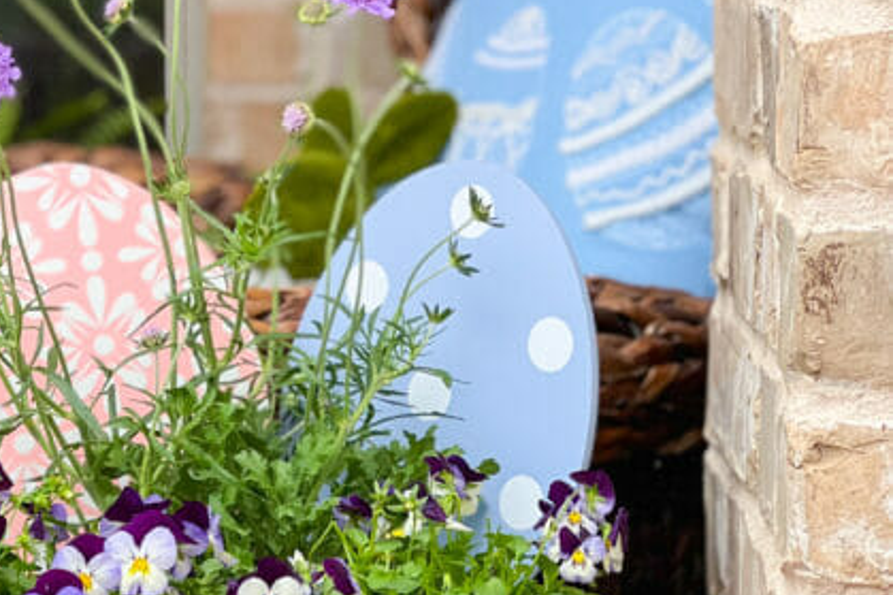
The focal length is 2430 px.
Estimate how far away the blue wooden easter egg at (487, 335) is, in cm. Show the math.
Endpoints: (349, 241), (586, 469)
Actual size ≈ 17.0 cm
Size in the image = √((586 - 349)² + (469 - 241)²) = 329 px
Depth = focal length × actual size / size in the image = 2430 × 17.0 / 329 = 125.6 cm
